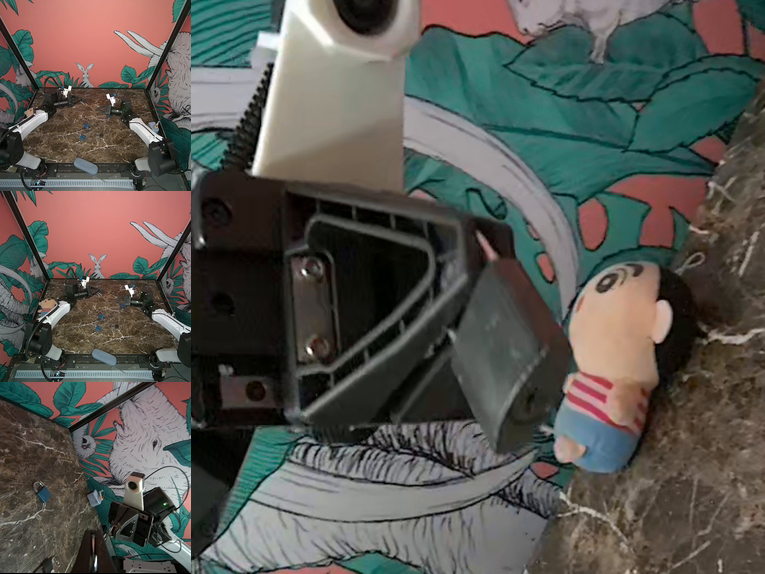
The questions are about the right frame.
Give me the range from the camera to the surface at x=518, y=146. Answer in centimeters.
Approx. 75.7 centimeters.
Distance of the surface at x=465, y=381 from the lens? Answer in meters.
Approx. 0.176 meters.
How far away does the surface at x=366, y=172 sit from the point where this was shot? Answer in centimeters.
Approx. 26.4 centimeters.
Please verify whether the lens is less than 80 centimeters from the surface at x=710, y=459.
Yes.
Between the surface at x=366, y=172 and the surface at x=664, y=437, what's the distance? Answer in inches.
Approx. 16.1 inches.
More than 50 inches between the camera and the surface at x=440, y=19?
No.
